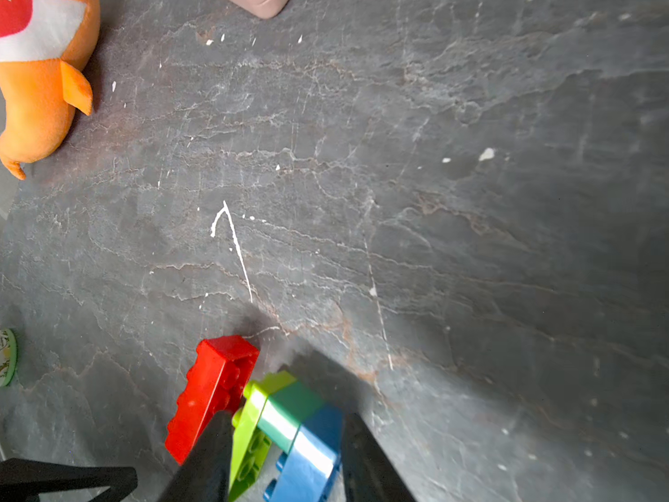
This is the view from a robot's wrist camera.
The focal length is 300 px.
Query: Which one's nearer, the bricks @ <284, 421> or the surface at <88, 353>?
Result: the bricks @ <284, 421>
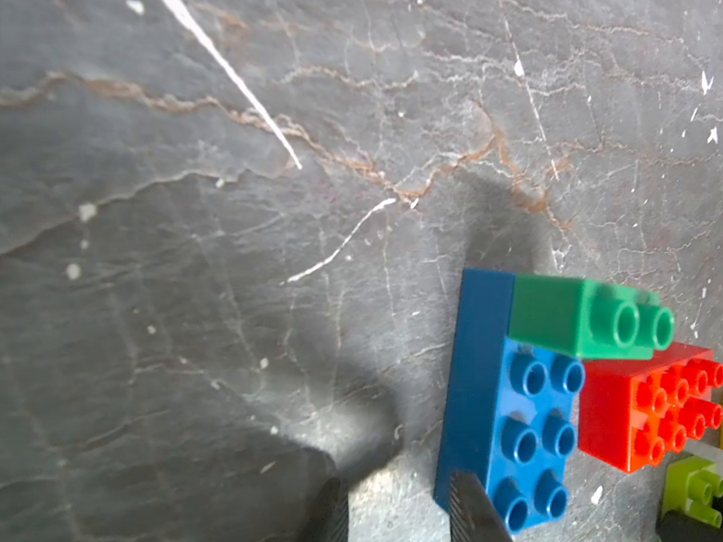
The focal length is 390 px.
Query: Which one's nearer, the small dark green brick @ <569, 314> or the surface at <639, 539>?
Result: the small dark green brick @ <569, 314>
